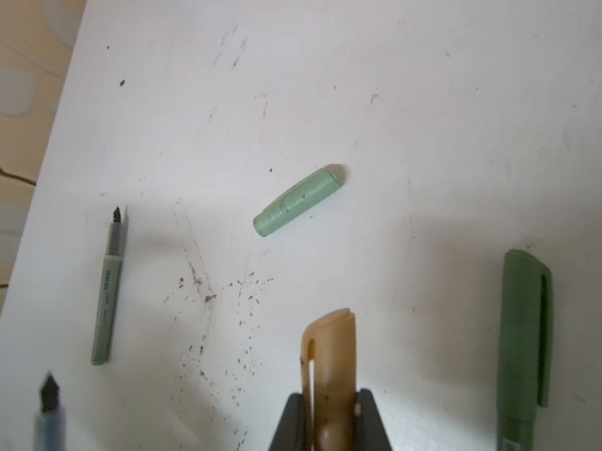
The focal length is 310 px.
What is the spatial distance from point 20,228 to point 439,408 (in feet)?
1.845

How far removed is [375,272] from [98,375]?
0.248 meters

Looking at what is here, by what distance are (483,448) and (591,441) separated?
36mm

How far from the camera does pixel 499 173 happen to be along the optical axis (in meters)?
0.133

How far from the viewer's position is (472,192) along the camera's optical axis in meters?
0.137

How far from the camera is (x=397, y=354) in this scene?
0.459ft

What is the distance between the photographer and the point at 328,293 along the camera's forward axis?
0.542 ft

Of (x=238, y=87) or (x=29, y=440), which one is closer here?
(x=238, y=87)

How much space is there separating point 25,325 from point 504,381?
0.445 m

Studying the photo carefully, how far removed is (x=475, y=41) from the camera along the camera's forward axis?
15.2 cm

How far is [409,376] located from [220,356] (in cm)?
11.9

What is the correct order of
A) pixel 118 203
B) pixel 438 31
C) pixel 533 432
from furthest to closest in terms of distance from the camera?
pixel 118 203 → pixel 438 31 → pixel 533 432

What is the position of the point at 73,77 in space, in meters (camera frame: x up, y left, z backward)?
(0.170, 0.279, -0.412)

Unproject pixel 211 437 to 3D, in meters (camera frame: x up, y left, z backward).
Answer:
(-0.121, 0.054, -0.188)

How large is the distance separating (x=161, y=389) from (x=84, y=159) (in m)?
0.257

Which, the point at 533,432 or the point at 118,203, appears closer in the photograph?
the point at 533,432

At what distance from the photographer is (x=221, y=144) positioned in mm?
238

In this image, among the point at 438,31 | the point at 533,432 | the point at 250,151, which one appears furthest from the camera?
the point at 250,151

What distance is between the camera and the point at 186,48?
29.1cm

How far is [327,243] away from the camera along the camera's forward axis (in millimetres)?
172

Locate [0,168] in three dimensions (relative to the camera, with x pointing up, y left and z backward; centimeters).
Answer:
(6.8, 39.1, -43.9)

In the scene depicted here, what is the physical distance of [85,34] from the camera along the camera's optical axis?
421 millimetres
